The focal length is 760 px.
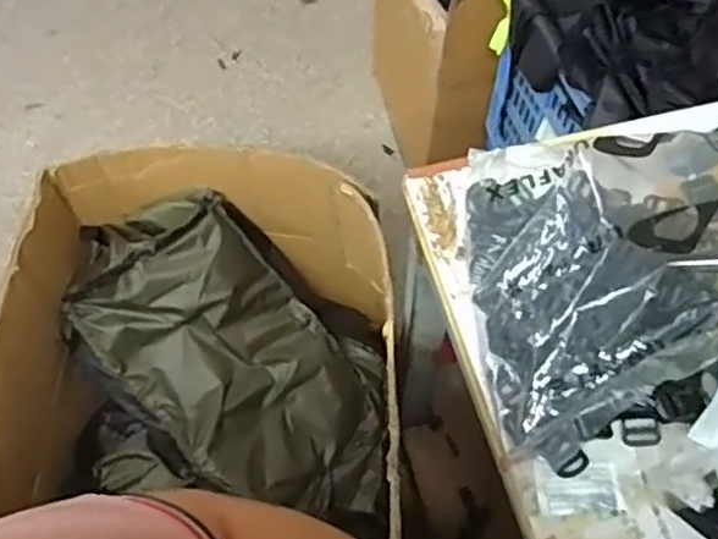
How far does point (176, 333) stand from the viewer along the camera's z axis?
107.1cm

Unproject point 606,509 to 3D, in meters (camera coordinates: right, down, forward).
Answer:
(0.174, 0.168, 0.531)

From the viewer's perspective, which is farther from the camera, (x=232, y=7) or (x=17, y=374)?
(x=232, y=7)

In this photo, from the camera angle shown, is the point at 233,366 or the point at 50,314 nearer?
the point at 50,314

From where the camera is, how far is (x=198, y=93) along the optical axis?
64.75 inches

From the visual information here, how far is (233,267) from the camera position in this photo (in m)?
1.055

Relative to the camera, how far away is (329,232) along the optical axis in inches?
42.66

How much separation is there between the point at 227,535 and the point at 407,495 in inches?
30.55

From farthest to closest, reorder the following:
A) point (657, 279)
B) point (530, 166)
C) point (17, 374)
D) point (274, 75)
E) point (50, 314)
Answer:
point (274, 75) → point (50, 314) → point (17, 374) → point (530, 166) → point (657, 279)

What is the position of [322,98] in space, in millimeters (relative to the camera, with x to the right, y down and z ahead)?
(-77, -366, 1633)

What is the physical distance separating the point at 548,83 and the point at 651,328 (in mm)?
521

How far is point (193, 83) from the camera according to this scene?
1657 millimetres

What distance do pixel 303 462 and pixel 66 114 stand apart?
95.5 centimetres

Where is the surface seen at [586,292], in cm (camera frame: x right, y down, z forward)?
(16.1, 1.6, 53.5)

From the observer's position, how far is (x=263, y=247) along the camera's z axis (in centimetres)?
117.0

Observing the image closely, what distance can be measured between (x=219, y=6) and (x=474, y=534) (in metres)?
1.313

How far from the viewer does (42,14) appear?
1.726 meters

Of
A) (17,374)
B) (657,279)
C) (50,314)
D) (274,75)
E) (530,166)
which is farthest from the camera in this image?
(274,75)

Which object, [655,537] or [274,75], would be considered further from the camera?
[274,75]

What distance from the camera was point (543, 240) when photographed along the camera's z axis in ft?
1.937

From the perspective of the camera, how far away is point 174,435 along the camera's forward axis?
1.033 meters

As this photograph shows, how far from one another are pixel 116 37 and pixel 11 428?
3.620 ft

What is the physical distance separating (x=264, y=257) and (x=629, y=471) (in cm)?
73.1
